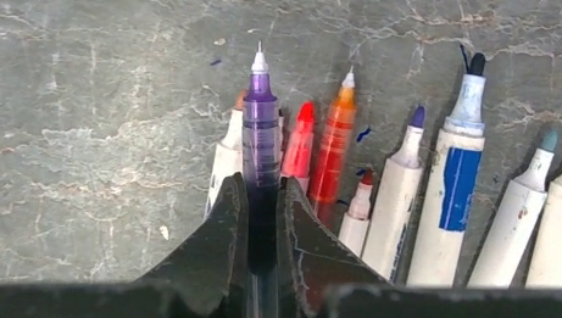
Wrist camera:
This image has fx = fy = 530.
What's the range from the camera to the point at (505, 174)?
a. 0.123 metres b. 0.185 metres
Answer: b
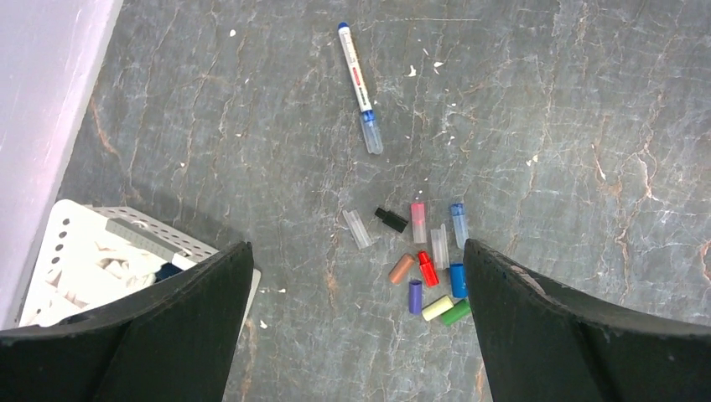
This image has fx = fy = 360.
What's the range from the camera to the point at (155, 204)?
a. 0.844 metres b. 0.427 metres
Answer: b
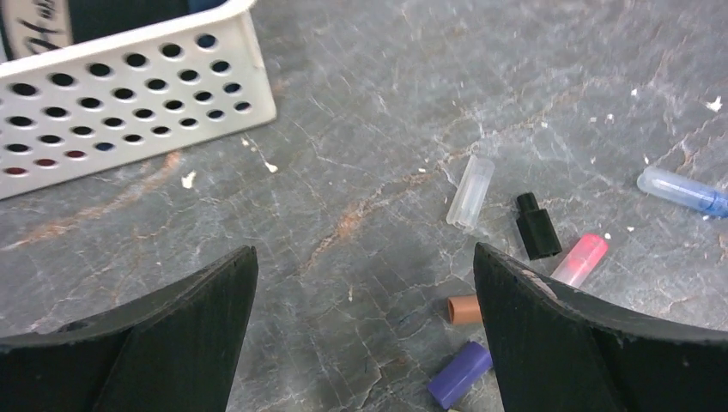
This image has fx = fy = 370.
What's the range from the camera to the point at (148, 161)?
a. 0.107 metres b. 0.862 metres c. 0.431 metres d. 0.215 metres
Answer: d
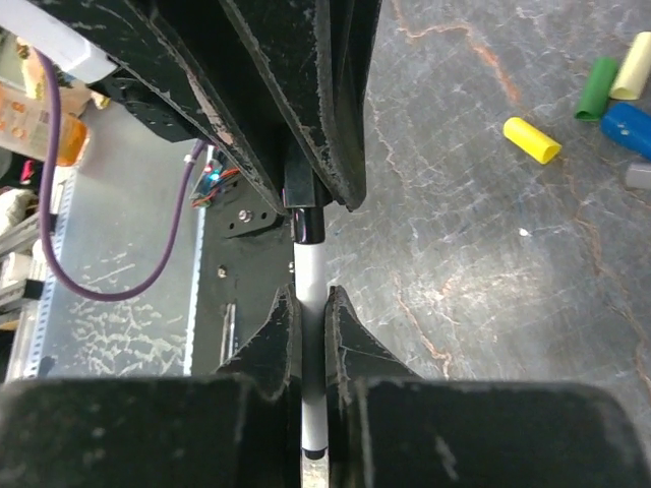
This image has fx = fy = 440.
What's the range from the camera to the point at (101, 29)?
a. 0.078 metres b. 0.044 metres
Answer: a
